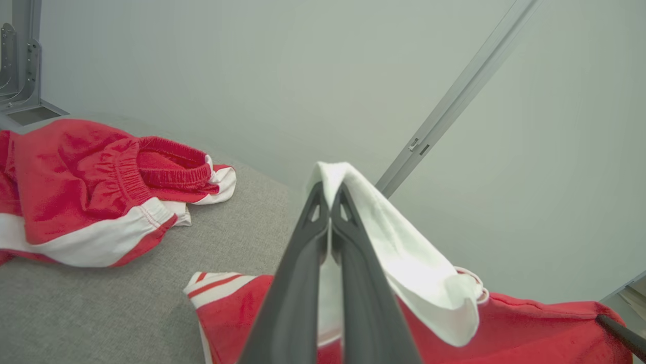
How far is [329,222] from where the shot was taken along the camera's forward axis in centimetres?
8.4

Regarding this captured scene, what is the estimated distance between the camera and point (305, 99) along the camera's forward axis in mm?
641

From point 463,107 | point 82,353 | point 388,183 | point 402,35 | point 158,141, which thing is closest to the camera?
point 82,353

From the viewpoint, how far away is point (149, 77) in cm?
63.2

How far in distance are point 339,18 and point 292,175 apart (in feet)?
1.369

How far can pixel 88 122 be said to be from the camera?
0.769 feet

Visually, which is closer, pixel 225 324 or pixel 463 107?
pixel 225 324

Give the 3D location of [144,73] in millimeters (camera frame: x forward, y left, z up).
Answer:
(627, 459, 279)

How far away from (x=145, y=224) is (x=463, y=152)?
2.415ft

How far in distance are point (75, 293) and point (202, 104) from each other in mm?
580

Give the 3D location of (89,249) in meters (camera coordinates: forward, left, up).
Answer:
(0.172, 0.165, -0.048)

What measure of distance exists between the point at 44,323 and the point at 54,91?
836 mm

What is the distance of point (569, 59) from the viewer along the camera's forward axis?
0.561 m

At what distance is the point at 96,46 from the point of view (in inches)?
23.57

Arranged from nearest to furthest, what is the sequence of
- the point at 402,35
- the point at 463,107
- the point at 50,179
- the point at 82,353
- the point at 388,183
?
the point at 82,353 < the point at 50,179 < the point at 402,35 < the point at 463,107 < the point at 388,183

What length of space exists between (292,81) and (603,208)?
1.012m

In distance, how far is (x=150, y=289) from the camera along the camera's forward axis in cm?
20.3

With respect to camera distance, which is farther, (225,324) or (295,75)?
(295,75)

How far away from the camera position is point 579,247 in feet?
2.700

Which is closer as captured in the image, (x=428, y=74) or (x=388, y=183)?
(x=428, y=74)

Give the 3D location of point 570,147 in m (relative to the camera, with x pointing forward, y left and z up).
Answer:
(0.665, -0.676, 0.093)

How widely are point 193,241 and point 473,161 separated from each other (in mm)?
724

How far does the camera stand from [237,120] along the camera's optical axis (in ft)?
2.221
